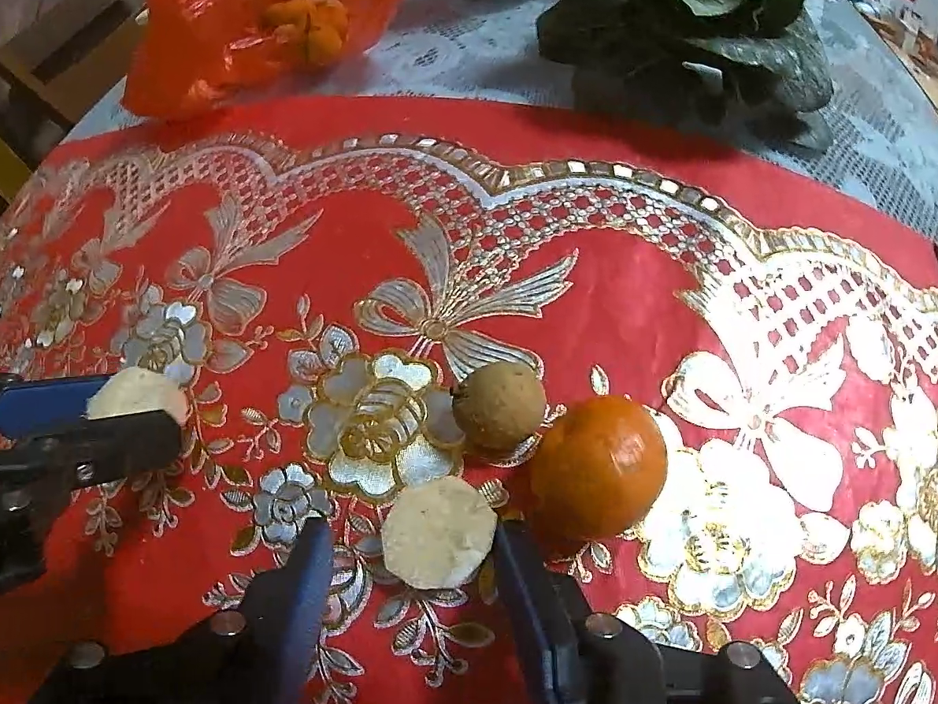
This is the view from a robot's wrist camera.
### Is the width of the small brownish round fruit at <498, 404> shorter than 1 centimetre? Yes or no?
no

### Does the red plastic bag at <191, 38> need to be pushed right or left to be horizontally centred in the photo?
right

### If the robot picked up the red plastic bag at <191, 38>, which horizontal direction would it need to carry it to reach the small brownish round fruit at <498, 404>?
right

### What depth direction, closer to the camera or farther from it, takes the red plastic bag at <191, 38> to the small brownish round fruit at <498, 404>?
closer

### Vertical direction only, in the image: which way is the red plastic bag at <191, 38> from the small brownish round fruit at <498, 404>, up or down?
up

